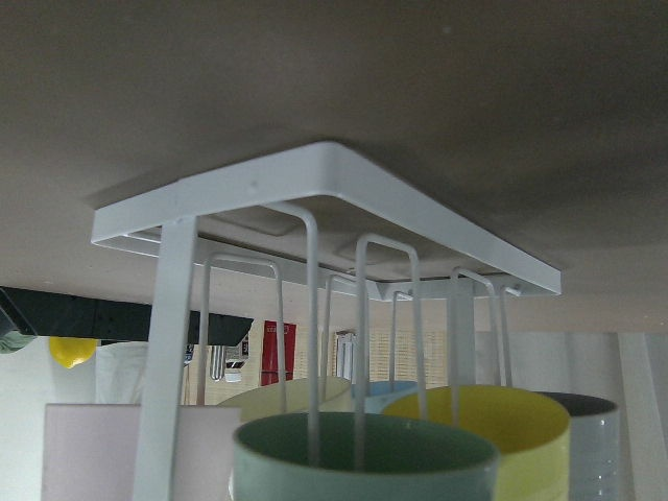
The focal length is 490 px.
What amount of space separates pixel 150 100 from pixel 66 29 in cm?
2.6

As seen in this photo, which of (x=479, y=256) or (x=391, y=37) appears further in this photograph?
(x=479, y=256)

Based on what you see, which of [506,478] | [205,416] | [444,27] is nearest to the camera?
[444,27]

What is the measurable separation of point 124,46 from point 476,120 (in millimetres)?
78

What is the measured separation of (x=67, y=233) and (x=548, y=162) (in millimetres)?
229

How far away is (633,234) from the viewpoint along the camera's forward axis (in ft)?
0.68

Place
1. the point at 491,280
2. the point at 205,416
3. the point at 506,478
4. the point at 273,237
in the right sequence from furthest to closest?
the point at 491,280 → the point at 273,237 → the point at 205,416 → the point at 506,478

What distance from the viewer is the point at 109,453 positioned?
0.17 metres

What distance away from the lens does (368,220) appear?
0.665 ft

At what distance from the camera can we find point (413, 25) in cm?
8.4

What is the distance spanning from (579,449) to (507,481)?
0.250 feet

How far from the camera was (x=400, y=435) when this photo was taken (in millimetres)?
167

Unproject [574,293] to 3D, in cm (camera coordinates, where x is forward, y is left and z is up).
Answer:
(38.5, -19.0, -3.2)

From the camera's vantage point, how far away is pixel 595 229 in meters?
0.20

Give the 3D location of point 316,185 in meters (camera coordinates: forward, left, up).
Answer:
(0.125, 0.005, 0.018)

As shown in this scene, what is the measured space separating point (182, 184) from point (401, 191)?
7.3cm

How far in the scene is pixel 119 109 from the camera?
11.8 cm

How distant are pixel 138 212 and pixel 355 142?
93 mm

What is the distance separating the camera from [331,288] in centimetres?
32.4

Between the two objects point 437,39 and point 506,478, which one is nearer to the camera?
point 437,39

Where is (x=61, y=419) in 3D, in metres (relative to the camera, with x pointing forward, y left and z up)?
(0.171, 0.096, -0.058)

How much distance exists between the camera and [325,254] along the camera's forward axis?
0.27 meters

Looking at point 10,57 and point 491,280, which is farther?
point 491,280
